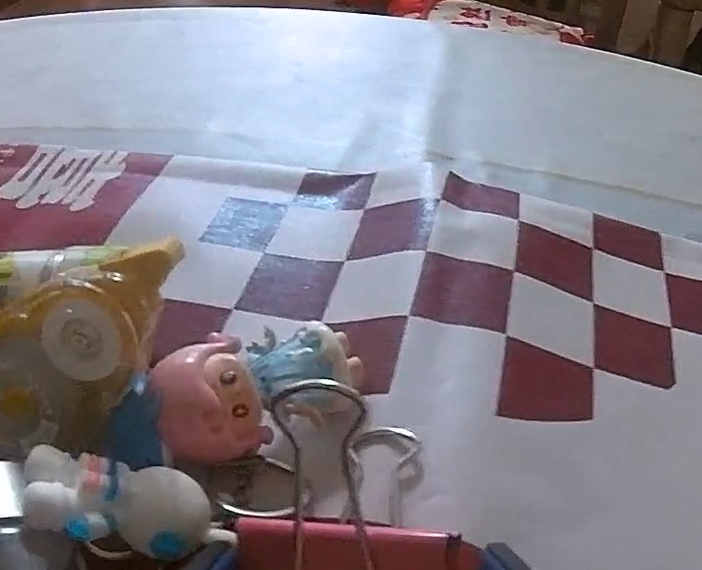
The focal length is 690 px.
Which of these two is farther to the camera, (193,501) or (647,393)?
(647,393)

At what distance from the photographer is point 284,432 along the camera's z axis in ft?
0.650

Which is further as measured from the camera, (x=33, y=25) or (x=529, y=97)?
(x=33, y=25)

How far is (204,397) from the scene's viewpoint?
7.21 inches

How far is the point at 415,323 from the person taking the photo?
228 mm

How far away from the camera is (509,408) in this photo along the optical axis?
0.677 ft

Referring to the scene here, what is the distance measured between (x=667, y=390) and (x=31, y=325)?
20.5 cm

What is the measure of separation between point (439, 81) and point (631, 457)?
0.262 meters

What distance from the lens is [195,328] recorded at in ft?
0.796

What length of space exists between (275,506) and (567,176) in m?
0.220

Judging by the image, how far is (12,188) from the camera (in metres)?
0.315

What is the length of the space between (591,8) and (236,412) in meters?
1.574

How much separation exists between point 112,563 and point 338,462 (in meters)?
0.070

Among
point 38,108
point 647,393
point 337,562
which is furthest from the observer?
point 38,108

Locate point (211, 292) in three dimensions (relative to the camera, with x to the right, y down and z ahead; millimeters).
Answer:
(-52, 2, 256)

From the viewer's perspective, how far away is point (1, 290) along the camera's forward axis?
0.194m

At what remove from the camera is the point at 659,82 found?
417mm

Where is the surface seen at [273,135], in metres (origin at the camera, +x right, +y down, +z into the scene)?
(-0.039, -0.076, 0.344)

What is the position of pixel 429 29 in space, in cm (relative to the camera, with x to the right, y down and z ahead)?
(5.3, -17.8, 45.5)

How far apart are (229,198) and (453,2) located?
87.2 centimetres

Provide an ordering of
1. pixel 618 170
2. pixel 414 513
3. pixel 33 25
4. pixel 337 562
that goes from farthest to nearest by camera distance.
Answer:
pixel 33 25 > pixel 618 170 > pixel 414 513 > pixel 337 562

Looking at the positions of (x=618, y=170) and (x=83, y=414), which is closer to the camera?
(x=83, y=414)

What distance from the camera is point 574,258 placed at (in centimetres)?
26.6
